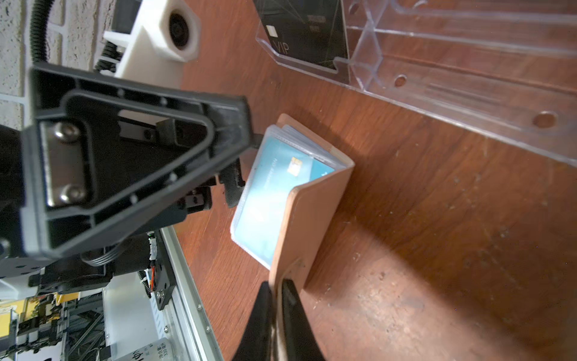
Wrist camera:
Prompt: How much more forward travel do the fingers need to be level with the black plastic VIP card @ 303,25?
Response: Around 10.3 centimetres to go.

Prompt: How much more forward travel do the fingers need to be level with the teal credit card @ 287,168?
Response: Around 6.7 centimetres to go.

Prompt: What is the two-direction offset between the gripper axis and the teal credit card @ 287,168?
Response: Go 0.9 centimetres right and 2.8 centimetres up.

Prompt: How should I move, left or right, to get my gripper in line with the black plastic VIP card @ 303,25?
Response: Right, I think.

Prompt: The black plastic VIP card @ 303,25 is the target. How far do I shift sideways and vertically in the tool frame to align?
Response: Shift 2.0 centimetres right and 11.1 centimetres up.

